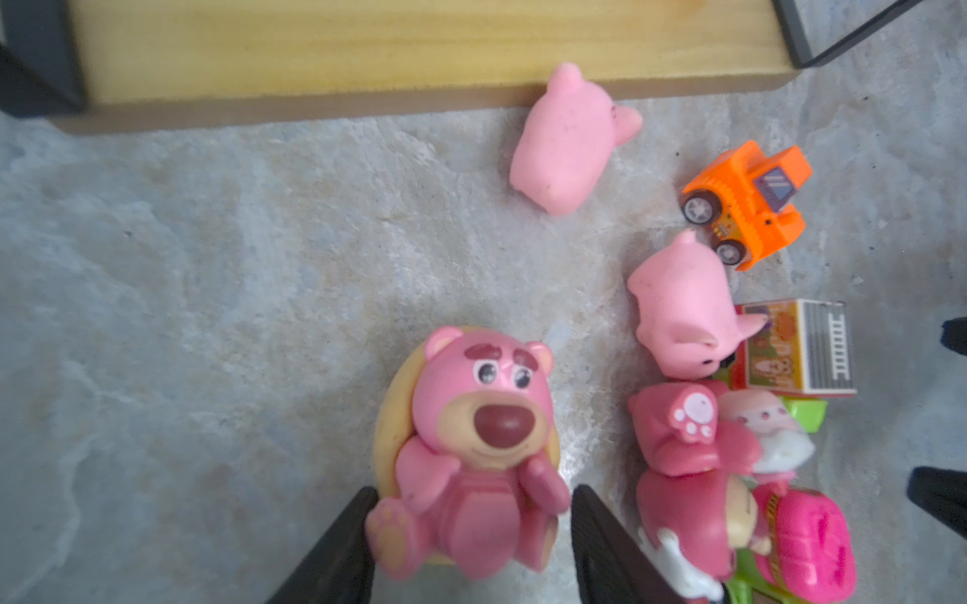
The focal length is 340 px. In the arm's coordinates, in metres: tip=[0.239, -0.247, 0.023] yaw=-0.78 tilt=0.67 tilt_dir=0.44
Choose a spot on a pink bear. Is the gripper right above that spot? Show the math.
Pink bear: pixel (486, 428)
Going straight down, the gripper lands at: (473, 505)
Error right in the picture ≈ -0.003 m
Error up in the picture ≈ 0.023 m
Picture right, in the arm's axes = (cos(yaw), sin(yaw)) = (cos(-0.78), sin(-0.78)) = (0.711, -0.703)
Picture up, in the arm's axes = (-sin(yaw), cos(yaw)) = (0.703, 0.711)
Move = error right · picture right + error up · picture up = -0.003 · (0.711, -0.703) + 0.023 · (0.703, 0.711) = (0.014, 0.018) m
New position = tip + move = (0.239, -0.247) + (0.014, 0.018) = (0.253, -0.229) m
Length of the move = √(0.014² + 0.018²) = 0.023 m
Lined up (within 0.02 m)? 0.023 ≥ 0.02, so no
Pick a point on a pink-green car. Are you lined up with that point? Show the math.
Pink-green car: pixel (806, 544)
Going straight down, the gripper lands at: (473, 505)
Error right in the picture ≈ 0.102 m
Error up in the picture ≈ -0.015 m
Picture right, in the arm's axes = (cos(yaw), sin(yaw)) = (cos(-0.78), sin(-0.78)) = (0.711, -0.703)
Picture up, in the arm's axes = (-sin(yaw), cos(yaw)) = (0.703, 0.711)
Move = error right · picture right + error up · picture up = 0.102 · (0.711, -0.703) + (-0.015) · (0.703, 0.711) = (0.062, -0.082) m
New position = tip + move = (0.239, -0.247) + (0.062, -0.082) = (0.301, -0.329) m
Length of the move = √(0.062² + (-0.082)²) = 0.103 m
Lined up (within 0.02 m)? 0.103 ≥ 0.02, so no
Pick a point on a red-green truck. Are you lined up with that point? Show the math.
Red-green truck: pixel (795, 345)
Going straight down, the gripper lands at: (473, 505)
Error right in the picture ≈ 0.103 m
Error up in the picture ≈ 0.041 m
Picture right, in the arm's axes = (cos(yaw), sin(yaw)) = (cos(-0.78), sin(-0.78)) = (0.711, -0.703)
Picture up, in the arm's axes = (-sin(yaw), cos(yaw)) = (0.703, 0.711)
Move = error right · picture right + error up · picture up = 0.103 · (0.711, -0.703) + 0.041 · (0.703, 0.711) = (0.102, -0.043) m
New position = tip + move = (0.239, -0.247) + (0.102, -0.043) = (0.341, -0.290) m
Length of the move = √(0.102² + (-0.043)²) = 0.111 m
Lined up (within 0.02 m)? 0.111 ≥ 0.02, so no
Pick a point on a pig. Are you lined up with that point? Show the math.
Pig: pixel (680, 308)
Going straight down, the gripper lands at: (473, 505)
Error right in the picture ≈ 0.071 m
Error up in the picture ≈ 0.053 m
Picture right, in the arm's axes = (cos(yaw), sin(yaw)) = (cos(-0.78), sin(-0.78)) = (0.711, -0.703)
Picture up, in the arm's axes = (-sin(yaw), cos(yaw)) = (0.703, 0.711)
Move = error right · picture right + error up · picture up = 0.071 · (0.711, -0.703) + 0.053 · (0.703, 0.711) = (0.088, -0.012) m
New position = tip + move = (0.239, -0.247) + (0.088, -0.012) = (0.327, -0.259) m
Length of the move = √(0.088² + (-0.012)²) = 0.089 m
Lined up (within 0.02 m)? 0.089 ≥ 0.02, so no
